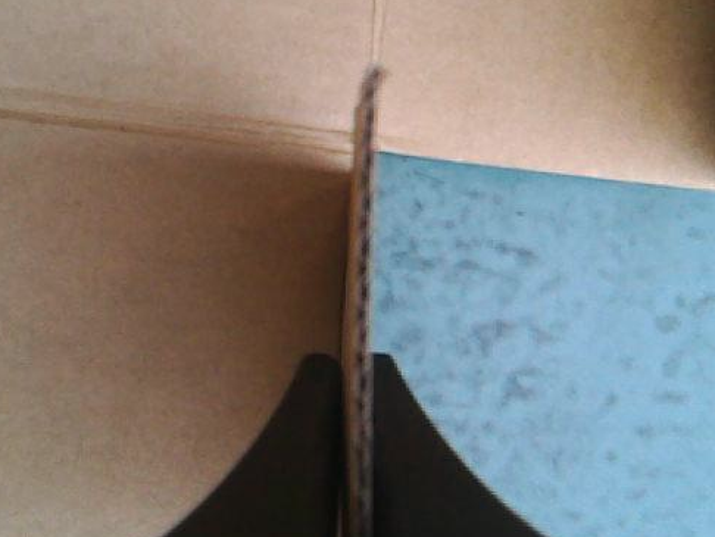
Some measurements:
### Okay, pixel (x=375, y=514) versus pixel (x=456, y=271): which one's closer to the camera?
From the camera's viewpoint, the closer of pixel (x=375, y=514) and pixel (x=456, y=271) is pixel (x=375, y=514).

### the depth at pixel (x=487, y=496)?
The z-distance from the camera to pixel (x=487, y=496) is 3.2 in.

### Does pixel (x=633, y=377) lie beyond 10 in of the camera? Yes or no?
no

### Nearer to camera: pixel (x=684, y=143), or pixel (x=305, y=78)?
Looking at pixel (x=684, y=143) and pixel (x=305, y=78), the camera sits closer to pixel (x=305, y=78).

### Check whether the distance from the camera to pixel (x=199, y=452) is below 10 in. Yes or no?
yes

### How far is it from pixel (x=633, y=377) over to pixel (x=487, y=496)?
Pixel (x=487, y=496) lies at a distance from pixel (x=633, y=377) of about 5.0 in.

